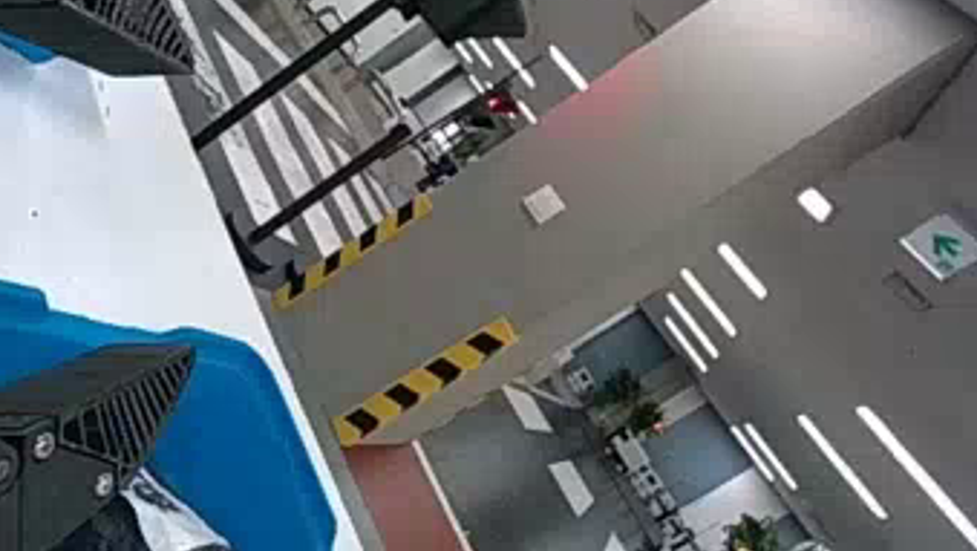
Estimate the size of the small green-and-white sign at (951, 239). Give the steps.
Real size ≈ 23.9 cm
Edge pixels: (926, 265), (965, 226)
Size in pixels = √((965 − 926)² + (265 − 226)²) = 55 px
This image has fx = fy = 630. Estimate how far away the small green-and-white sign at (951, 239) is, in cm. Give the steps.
Distance = focal length × real size ÷ size in pixels = 630 × 23.9 ÷ 55 = 273.8 cm
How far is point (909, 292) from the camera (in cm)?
350.1
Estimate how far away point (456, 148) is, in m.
7.29
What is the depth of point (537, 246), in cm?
238.2
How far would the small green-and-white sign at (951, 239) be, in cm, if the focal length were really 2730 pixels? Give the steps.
Distance = focal length × real size ÷ size in pixels = 2730 × 23.9 ÷ 55 = 1186.3 cm
